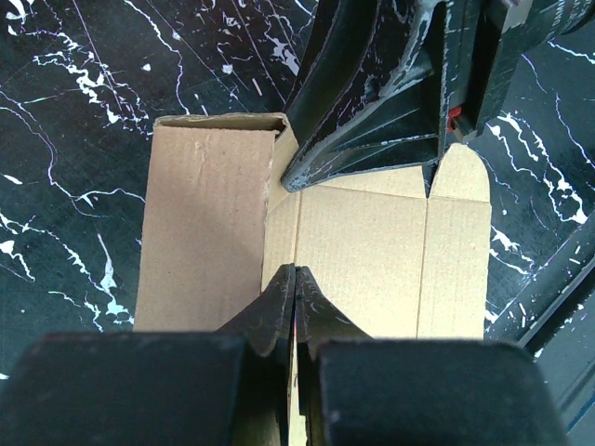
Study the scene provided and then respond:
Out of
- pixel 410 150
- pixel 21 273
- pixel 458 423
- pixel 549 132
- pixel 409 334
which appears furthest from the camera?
pixel 549 132

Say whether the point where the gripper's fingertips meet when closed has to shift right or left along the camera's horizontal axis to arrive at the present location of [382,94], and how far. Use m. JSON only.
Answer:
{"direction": "right", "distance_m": 0.031}

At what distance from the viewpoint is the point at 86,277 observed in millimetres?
218

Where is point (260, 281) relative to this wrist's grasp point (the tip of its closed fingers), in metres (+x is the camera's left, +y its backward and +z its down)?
(0.012, 0.017, 0.001)

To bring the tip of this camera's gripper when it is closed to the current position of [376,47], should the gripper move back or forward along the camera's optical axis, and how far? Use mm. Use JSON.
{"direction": "back", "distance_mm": 28}

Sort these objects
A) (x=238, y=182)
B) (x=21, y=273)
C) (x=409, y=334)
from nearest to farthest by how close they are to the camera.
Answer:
(x=238, y=182) → (x=21, y=273) → (x=409, y=334)

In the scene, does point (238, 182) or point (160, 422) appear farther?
point (238, 182)

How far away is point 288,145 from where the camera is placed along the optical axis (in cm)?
15.6

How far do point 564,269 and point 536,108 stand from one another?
127mm

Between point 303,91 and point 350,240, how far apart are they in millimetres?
107

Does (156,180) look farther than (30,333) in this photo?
No

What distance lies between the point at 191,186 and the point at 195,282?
36mm

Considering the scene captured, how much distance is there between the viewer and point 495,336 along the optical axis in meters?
0.276

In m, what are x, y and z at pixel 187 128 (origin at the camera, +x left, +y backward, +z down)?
(0.043, -0.138, -0.037)

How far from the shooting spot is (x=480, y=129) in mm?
159

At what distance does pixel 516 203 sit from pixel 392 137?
0.159 meters

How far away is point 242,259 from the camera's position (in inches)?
5.21

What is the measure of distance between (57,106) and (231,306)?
0.175 meters

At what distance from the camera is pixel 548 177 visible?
10.63 inches

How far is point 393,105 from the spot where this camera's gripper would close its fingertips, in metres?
0.081

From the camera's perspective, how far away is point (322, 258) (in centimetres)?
23.7

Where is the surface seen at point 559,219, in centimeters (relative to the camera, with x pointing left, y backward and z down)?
(-19.8, -27.3, -0.5)

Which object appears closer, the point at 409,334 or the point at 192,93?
the point at 192,93

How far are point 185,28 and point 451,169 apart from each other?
197mm

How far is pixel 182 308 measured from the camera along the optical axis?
0.440 feet

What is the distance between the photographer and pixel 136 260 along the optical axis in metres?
0.223

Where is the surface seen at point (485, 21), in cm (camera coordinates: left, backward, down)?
(-5.5, -10.6, -6.0)
